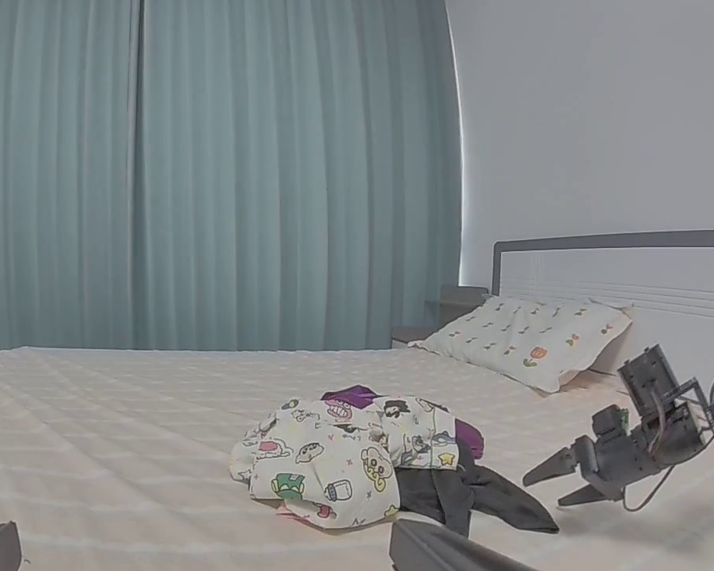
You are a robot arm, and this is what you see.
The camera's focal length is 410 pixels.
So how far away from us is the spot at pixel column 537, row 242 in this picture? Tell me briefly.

About 1.62 meters.

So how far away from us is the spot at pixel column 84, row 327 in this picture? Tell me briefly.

About 1.48 meters.

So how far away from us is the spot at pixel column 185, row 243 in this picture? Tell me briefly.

About 1.68 meters.

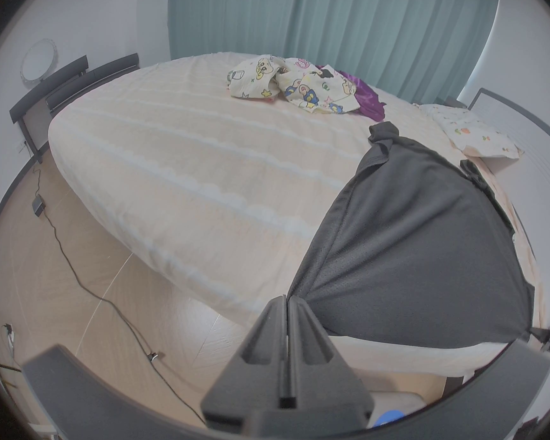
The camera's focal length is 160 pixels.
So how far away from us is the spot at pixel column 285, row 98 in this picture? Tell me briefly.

About 0.32 meters.

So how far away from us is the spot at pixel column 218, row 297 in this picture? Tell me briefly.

About 0.12 meters.

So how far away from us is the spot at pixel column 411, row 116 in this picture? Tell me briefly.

About 0.51 meters.

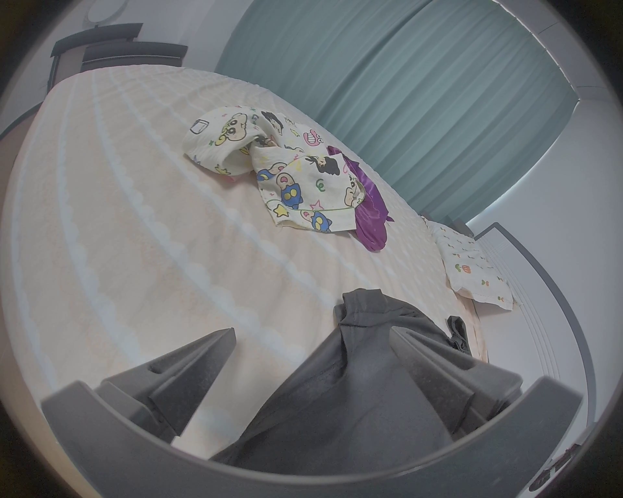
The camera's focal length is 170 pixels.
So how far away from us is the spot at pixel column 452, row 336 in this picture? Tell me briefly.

About 0.33 meters.

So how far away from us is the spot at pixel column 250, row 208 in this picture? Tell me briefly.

About 0.21 meters.

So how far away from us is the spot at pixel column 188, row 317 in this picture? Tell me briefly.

About 0.11 meters.

